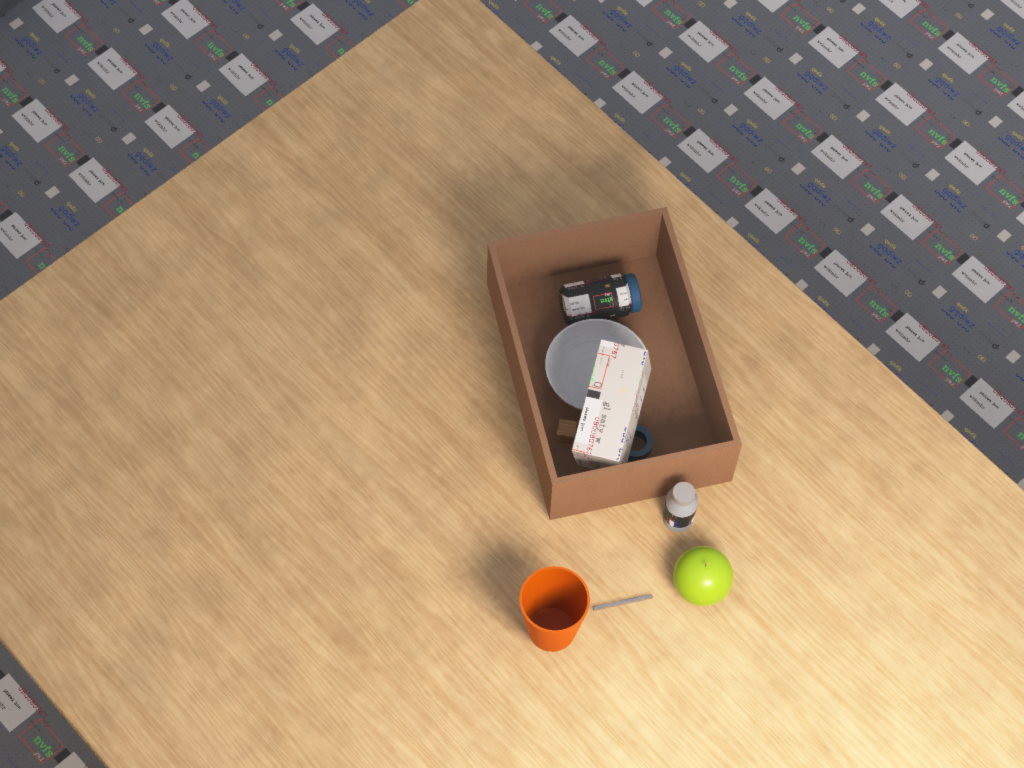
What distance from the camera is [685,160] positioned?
12.700 feet

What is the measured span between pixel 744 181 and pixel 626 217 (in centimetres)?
108.6

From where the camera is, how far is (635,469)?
8.692ft

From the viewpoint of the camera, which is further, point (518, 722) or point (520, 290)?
point (520, 290)

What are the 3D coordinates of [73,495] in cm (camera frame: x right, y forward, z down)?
(-60.2, 274.4, 15.3)

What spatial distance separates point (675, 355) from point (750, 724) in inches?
21.51

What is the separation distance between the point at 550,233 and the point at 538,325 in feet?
0.474

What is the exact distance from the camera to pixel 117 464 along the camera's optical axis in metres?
2.766

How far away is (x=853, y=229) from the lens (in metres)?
3.807

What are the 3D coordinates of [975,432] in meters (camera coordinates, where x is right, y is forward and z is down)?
(0.839, 3.619, 0.088)

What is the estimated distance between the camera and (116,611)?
8.761 ft

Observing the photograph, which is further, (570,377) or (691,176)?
(691,176)

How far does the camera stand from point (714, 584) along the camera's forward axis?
2.628m

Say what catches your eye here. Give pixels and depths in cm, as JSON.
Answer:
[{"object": "cup", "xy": [554, 606], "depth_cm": 267.3}, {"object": "bottle", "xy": [680, 507], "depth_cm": 267.1}]

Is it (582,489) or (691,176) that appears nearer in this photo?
(582,489)

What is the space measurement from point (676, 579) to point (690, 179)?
137.3 cm

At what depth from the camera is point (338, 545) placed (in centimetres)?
271.7

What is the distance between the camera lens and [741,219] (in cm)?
381.3
